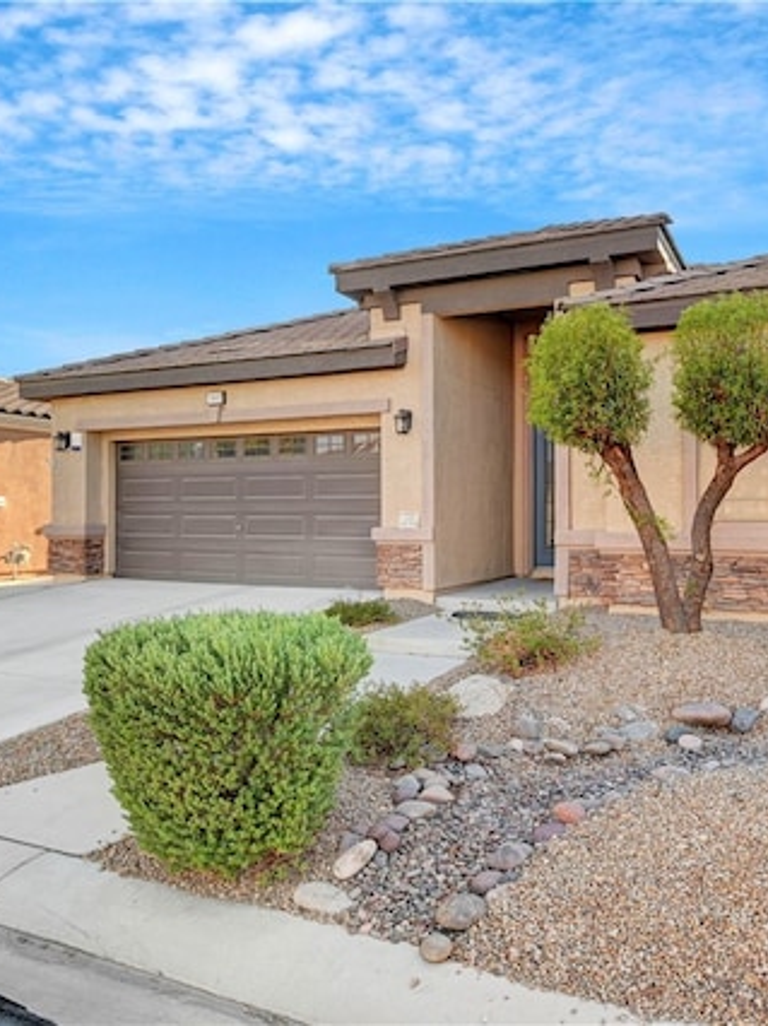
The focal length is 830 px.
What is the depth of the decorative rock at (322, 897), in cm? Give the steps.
Edge pixels: (293, 890), (352, 906)
Actual size ~ 26.4 cm
Size in the image = sqrt((352 - 293)**2 + (906 - 890)**2) = 61 px
Distance from the camera = focal length * actual size / size in the image = 830 * 26.4 / 61 = 359.2 cm
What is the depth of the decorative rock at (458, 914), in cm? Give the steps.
Edge pixels: (436, 911), (486, 911)
Actual size ~ 20.1 cm
Size in the image = 486 - 436 = 50 px
Distance from the camera = focal length * actual size / size in the image = 830 * 20.1 / 50 = 333.7 cm
